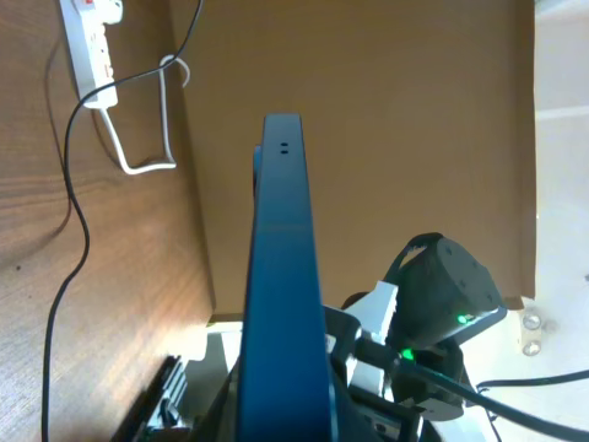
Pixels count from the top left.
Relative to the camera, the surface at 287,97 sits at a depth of 89.8 centimeters.
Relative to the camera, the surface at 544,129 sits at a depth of 235.2 centimeters.
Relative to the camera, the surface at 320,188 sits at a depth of 93.2 centimeters.
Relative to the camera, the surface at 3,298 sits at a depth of 34.2 centimeters.
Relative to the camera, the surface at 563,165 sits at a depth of 239.7 centimeters.
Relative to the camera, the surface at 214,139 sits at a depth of 93.6 centimeters.
